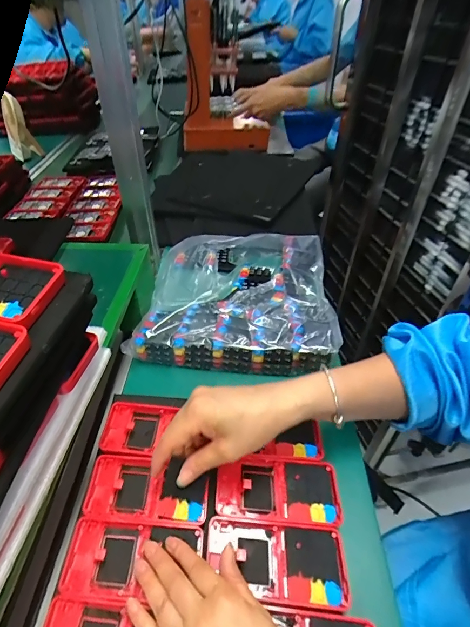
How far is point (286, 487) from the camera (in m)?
0.36
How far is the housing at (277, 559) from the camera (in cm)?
32.6
